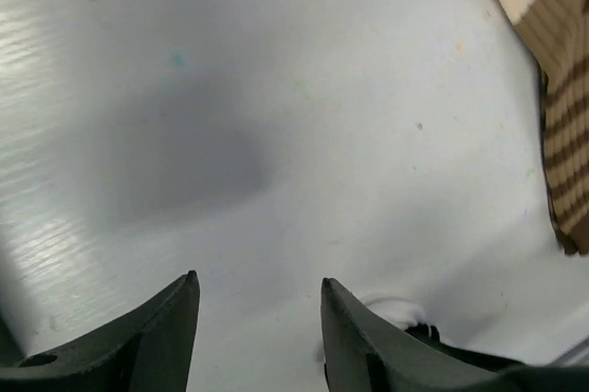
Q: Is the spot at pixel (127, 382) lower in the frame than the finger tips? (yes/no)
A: Yes.
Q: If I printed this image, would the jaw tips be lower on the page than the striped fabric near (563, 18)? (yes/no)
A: Yes.
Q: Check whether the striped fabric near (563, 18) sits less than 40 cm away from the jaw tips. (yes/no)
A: Yes.
